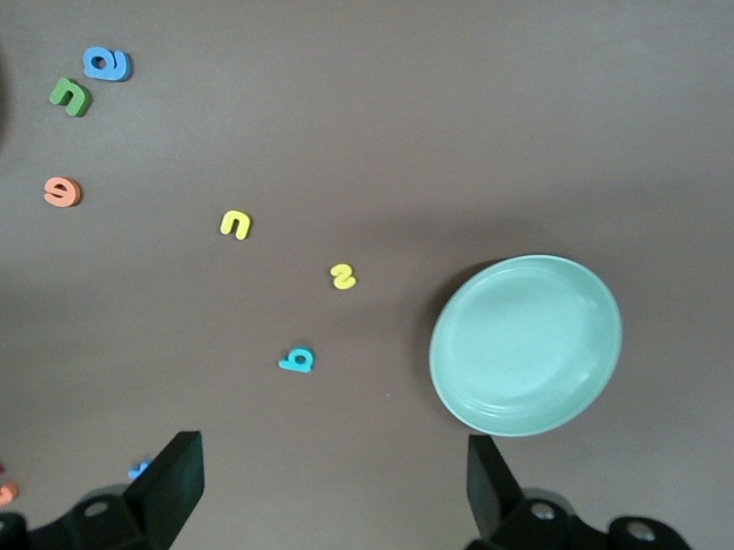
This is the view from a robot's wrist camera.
distance camera point (725, 339)
Measure in centimetres. 49.9 cm
distance camera point (271, 423)
Measure in centimetres. 48.1 cm
distance camera point (680, 169)
Measure in centimetres. 44.3 cm
distance camera point (511, 127)
Measure in centimetres. 41.9 cm
distance camera point (258, 297)
Measure in centimetres. 44.3 cm
distance camera point (307, 190)
Measure in centimetres. 41.9 cm
Looking at this photo, what's the depth of point (108, 438), in centimetres? 46.9 cm
Estimate the true distance between point (511, 127) and point (258, 297). Measure in centimetres. 28.7 cm
